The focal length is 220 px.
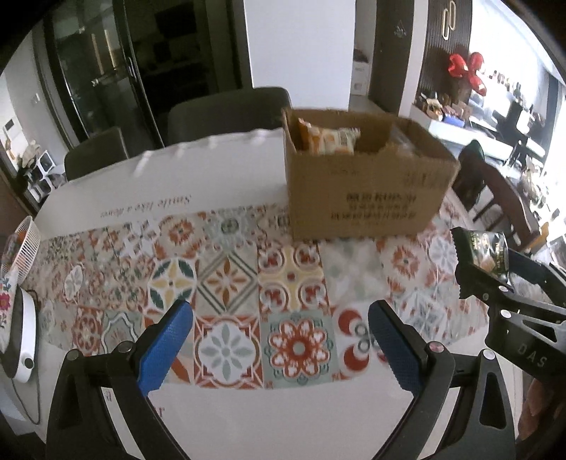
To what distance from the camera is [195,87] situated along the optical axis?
1137mm

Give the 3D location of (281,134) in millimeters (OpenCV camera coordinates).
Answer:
(2, -282, 529)

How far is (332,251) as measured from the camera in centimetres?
31.8

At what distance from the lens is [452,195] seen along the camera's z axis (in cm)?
37.7

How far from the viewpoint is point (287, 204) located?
0.38m

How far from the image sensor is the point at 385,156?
7.87 inches

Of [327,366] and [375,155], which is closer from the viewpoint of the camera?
[375,155]

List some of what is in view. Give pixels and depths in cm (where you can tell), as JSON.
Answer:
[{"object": "patterned tile cloth", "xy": [226, 293], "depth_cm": 28.7}, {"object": "packet", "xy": [485, 251]}, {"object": "white round appliance", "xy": [17, 339]}, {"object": "white wire basket", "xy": [25, 247]}]

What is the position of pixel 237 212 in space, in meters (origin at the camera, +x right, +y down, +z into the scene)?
(-0.075, -0.049, 0.372)

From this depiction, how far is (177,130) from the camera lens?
52.9 cm

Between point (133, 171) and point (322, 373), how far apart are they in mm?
643

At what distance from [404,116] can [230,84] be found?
206.0cm

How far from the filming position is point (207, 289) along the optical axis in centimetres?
29.1

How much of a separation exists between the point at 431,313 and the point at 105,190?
78.9 centimetres

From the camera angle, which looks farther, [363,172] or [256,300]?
[256,300]

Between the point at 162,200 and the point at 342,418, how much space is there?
48.6cm

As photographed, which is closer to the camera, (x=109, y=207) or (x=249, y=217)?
(x=249, y=217)

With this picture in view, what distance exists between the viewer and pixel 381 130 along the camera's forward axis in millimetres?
309
